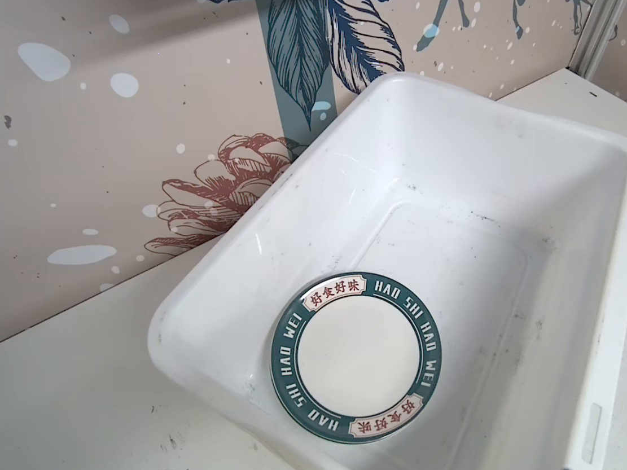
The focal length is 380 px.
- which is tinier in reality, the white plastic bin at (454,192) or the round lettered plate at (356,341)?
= round lettered plate
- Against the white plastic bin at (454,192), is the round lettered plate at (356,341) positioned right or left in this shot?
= left
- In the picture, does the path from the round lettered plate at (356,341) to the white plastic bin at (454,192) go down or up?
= up
